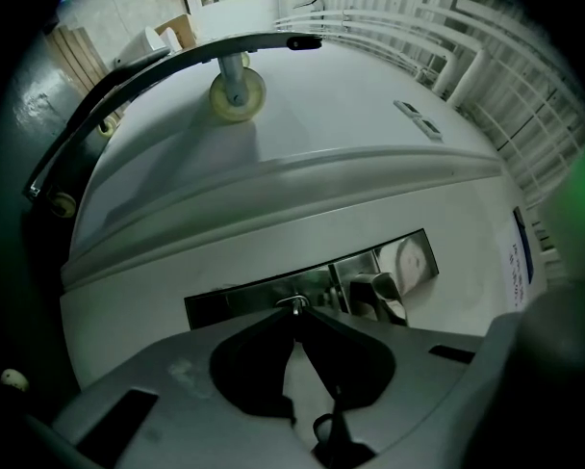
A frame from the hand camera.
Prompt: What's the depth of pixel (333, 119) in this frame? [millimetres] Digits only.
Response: 284

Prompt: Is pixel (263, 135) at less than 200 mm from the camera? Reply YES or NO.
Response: NO.

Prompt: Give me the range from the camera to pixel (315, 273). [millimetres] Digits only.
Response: 144

